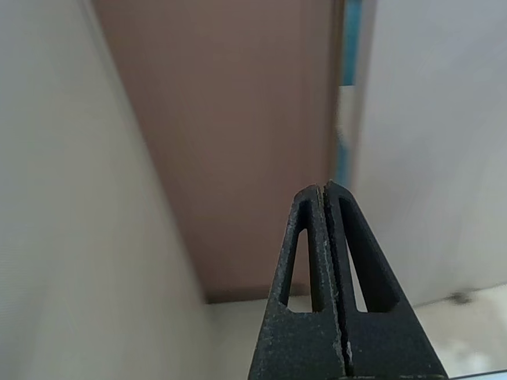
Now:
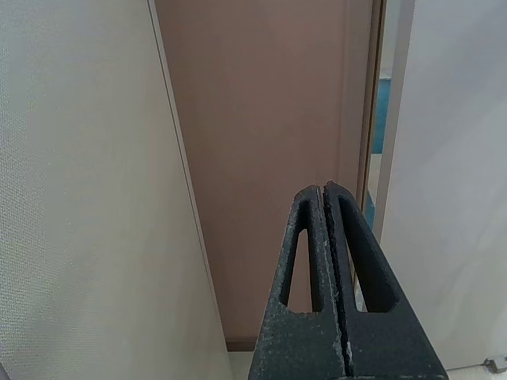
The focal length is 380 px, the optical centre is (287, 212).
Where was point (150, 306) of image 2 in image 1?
[113, 299]
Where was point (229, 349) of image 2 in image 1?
[209, 302]
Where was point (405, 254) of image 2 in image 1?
[376, 206]
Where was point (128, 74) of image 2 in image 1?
[43, 45]
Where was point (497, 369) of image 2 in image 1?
[463, 300]
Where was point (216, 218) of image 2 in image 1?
[178, 178]
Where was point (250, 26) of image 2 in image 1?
out of view
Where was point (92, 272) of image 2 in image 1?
[36, 293]
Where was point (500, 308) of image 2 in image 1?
[468, 247]
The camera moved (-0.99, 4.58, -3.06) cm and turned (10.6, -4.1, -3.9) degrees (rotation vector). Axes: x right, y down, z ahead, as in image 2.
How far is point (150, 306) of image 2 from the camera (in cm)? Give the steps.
Match in image 1: (113, 299)
Lens distortion: small
Without the rotation = (113, 299) rotated by (-10.6, 4.1, 3.9) degrees = (128, 361)
Parallax in y = 361 − 306 = 55 px
Pixels from centre = 361 − 212 = 149 px
Depth = (focal length × move down − pixels from centre × move ahead) ÷ parallax = (380 × 4.58 − 149 × (-3.06)) ÷ 55 = (1740.4 − (-455.94)) ÷ 55 = 2196.34 ÷ 55 = 39.9 cm
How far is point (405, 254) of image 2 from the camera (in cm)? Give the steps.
Match in image 1: (376, 206)
Lens distortion: small
Without the rotation = (376, 206) rotated by (-10.6, 4.1, 3.9) degrees = (405, 285)
Parallax in y = 285 − 254 = 31 px
Pixels from centre = 285 − 212 = 73 px
Depth = (focal length × move down − pixels from centre × move ahead) ÷ parallax = (380 × 4.58 − 73 × (-3.06)) ÷ 31 = (1740.4 − (-223.38)) ÷ 31 = 1963.78 ÷ 31 = 63.3 cm
